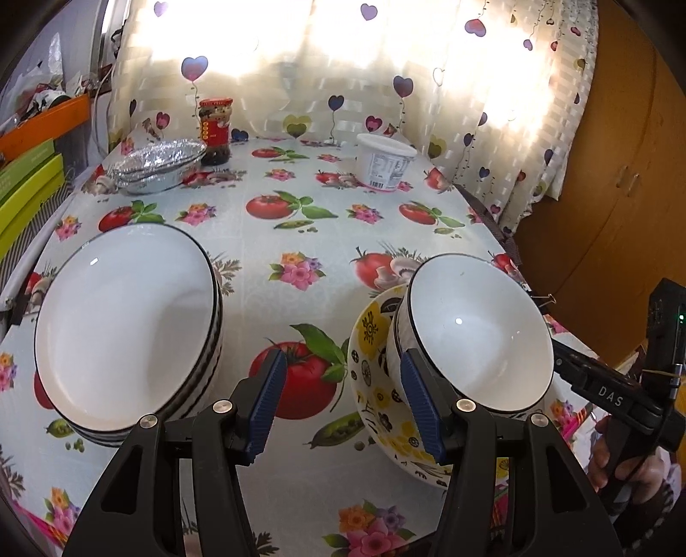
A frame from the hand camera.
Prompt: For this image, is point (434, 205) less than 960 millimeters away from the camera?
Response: yes

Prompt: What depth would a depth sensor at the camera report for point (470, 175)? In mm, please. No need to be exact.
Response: approximately 819 millimeters

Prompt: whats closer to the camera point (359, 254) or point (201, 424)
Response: point (201, 424)

